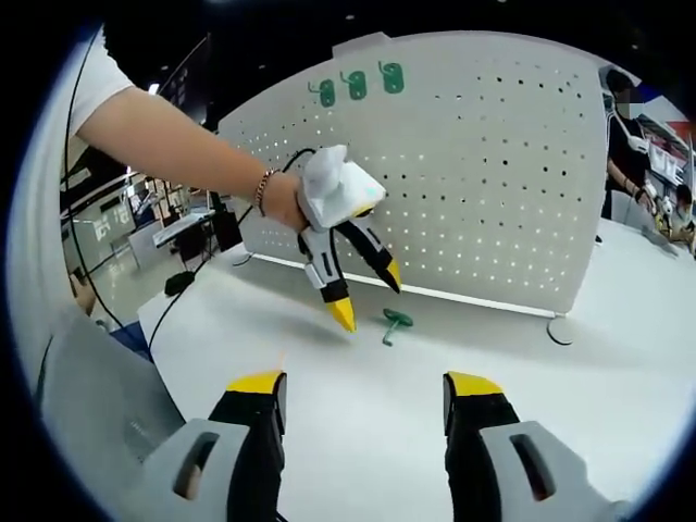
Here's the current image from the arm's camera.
| camera-to-pegboard at (x=489, y=184) distance | 23.0 centimetres |
| more remote of the spot at pixel (x=365, y=317) and the spot at pixel (x=213, y=140) | the spot at pixel (x=365, y=317) |
| camera-to-spot at pixel (x=388, y=296) distance | 36.1 centimetres |
| Euclidean the spot at pixel (x=486, y=103)–the pegboard at (x=489, y=184) | 9.9 centimetres |
| farther target (the spot at pixel (x=438, y=265), the spot at pixel (x=486, y=103)) | the spot at pixel (x=438, y=265) |
